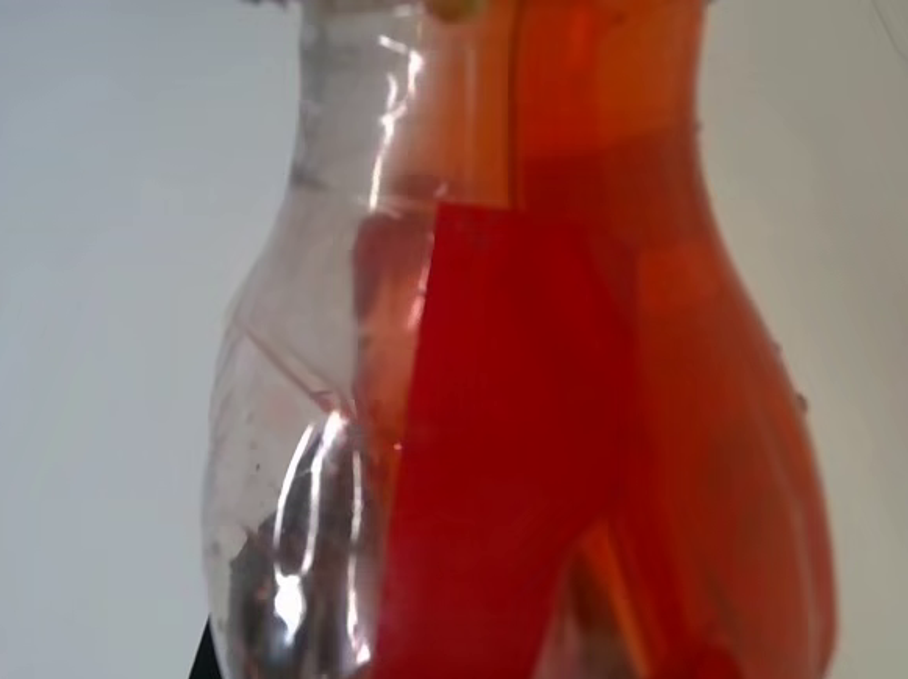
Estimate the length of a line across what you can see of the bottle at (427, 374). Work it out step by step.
Actual span ~ 22.2 cm
Endpoints: (216, 374), (786, 374)
Apparent span = 786 - 216 = 570 px
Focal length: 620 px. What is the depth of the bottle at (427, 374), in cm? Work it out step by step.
Distance = focal length * actual span / apparent span = 620 * 22.2 / 570 = 24.1 cm
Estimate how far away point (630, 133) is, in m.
0.221
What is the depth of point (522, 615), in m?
0.090
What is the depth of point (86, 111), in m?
0.274
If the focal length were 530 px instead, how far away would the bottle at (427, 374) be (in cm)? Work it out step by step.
Distance = focal length * actual span / apparent span = 530 * 22.2 / 570 = 20.6 cm
